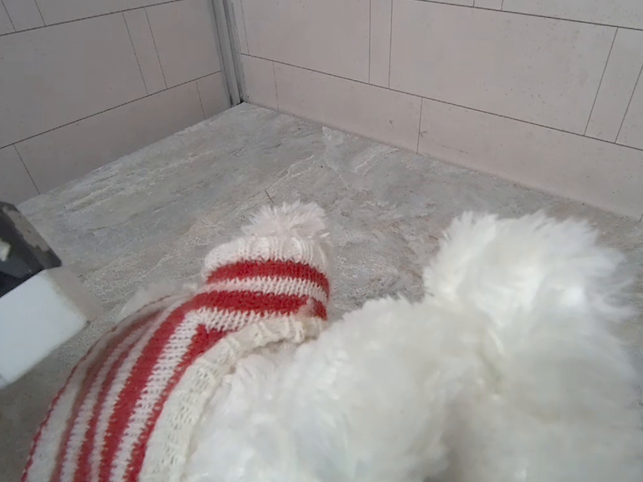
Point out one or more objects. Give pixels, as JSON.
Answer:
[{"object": "white paw", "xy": [291, 225]}]

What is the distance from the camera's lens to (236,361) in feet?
0.445

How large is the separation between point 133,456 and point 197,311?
45mm

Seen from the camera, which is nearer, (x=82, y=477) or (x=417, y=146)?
(x=82, y=477)

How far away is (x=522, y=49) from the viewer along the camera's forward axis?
1.743 feet

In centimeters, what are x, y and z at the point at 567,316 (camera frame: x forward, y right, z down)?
(8.9, 5.4, 1.6)

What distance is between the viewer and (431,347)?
9.3cm

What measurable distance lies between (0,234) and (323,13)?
0.663m

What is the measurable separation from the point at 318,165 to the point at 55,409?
0.531 metres

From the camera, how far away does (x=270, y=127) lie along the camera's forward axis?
765 millimetres

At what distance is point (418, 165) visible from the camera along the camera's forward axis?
2.079ft

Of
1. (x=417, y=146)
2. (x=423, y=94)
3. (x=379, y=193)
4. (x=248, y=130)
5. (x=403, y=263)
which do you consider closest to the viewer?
(x=403, y=263)

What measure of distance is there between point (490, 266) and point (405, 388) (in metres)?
0.034

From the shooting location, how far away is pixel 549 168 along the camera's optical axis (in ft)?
1.885

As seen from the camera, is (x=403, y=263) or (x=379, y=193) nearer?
(x=403, y=263)

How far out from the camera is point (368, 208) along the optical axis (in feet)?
1.836

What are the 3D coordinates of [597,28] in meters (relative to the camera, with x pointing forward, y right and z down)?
(0.468, 0.320, -0.229)

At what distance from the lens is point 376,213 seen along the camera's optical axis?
0.548m
